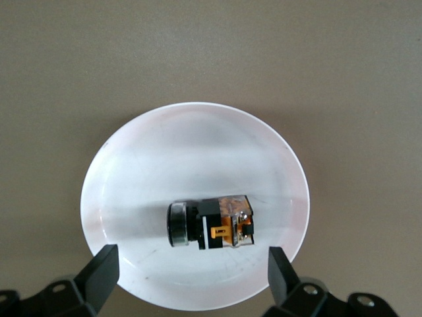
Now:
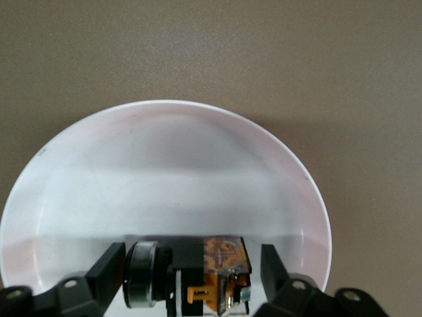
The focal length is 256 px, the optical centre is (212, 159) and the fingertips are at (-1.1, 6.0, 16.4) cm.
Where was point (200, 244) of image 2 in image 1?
[216, 201]
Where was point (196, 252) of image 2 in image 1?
[214, 206]
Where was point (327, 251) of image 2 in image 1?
[306, 200]
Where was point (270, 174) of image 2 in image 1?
[262, 148]
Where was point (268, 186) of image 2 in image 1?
[261, 156]
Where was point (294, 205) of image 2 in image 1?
[281, 169]
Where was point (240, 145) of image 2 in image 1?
[238, 129]
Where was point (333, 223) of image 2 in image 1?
[311, 180]
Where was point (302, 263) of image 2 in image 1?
[290, 210]
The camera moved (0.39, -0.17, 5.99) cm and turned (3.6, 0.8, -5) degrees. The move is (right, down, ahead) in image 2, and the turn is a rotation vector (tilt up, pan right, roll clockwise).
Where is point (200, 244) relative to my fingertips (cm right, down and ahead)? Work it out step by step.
Match in image 1: (216, 201)
Lens distortion: small
Without the rotation = (216, 201) rotated by (-3.6, -0.8, 5) degrees = (208, 218)
Shift in y = 218 - 244 = -26 px
Pixels from centre = 218 - 159 = 59 px
Depth = (focal length * move down - pixels from centre * move ahead) / shift = (256 * (-0.17) - 59 * 5.99) / (-26) = (-43.52 - 353.41) / (-26) = -396.93 / (-26) = 15.3 cm
Right of the camera = (x - centre x) * depth / focal length = (200 - 212) * 15.3 / 256 = -0.7 cm
Down from the camera = (y - centre y) * depth / focal length = (244 - 159) * 15.3 / 256 = 5.1 cm
Offset = (right, down, depth) - fingertips = (-0.7, 5.1, 15.3) - (-1.1, 6.0, 16.4) = (0.4, -0.9, -1.1) cm
Would the fingertips close on that exact spot? maybe
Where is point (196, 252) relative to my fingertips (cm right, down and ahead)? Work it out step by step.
Match in image 1: (214, 206)
Lens distortion: small
Without the rotation = (214, 206) rotated by (-3.6, -0.8, 5) degrees = (206, 223)
Shift in y = 223 - 252 = -29 px
Pixels from centre = 223 - 159 = 64 px
Depth = (focal length * move down - pixels from centre * move ahead) / shift = (256 * (-0.17) - 64 * 5.99) / (-29) = (-43.52 - 383.36) / (-29) = -426.88 / (-29) = 14.7 cm
Right of the camera = (x - centre x) * depth / focal length = (196 - 212) * 14.7 / 256 = -0.9 cm
Down from the camera = (y - centre y) * depth / focal length = (252 - 159) * 14.7 / 256 = 5.3 cm
Offset = (right, down, depth) - fingertips = (-0.9, 5.3, 14.7) - (-1.1, 6.0, 16.4) = (0.2, -0.7, -1.7) cm
Would the fingertips close on that exact spot? yes
